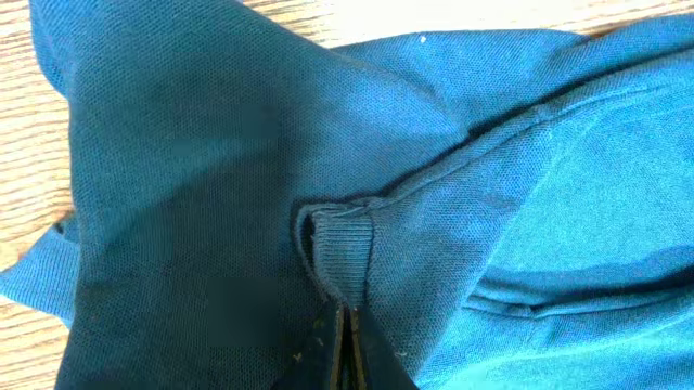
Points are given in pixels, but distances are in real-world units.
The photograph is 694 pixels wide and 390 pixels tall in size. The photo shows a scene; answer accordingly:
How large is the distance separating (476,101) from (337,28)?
0.073 metres

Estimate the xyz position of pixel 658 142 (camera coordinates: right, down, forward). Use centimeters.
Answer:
(16.3, -2.8, 18.3)

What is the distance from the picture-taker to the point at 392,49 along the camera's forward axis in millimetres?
157

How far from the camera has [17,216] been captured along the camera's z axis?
17.1cm

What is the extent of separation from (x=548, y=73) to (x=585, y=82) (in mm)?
20

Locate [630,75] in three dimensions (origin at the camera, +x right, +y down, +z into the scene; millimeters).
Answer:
(132, -57, 163)

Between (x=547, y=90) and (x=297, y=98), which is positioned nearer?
(x=297, y=98)

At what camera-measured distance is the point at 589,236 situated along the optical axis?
198 millimetres

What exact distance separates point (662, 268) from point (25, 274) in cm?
34.2

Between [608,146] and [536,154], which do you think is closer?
[536,154]

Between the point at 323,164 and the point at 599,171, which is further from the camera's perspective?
the point at 599,171

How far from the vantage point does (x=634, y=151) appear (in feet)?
0.605

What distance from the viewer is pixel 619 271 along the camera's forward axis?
0.673ft

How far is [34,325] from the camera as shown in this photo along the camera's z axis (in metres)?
0.193

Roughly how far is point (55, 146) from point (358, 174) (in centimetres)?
14.1

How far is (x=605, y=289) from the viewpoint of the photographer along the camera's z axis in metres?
0.207

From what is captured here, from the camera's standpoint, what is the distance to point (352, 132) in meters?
0.155

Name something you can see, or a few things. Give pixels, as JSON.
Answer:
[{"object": "shirt", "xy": [218, 195]}]
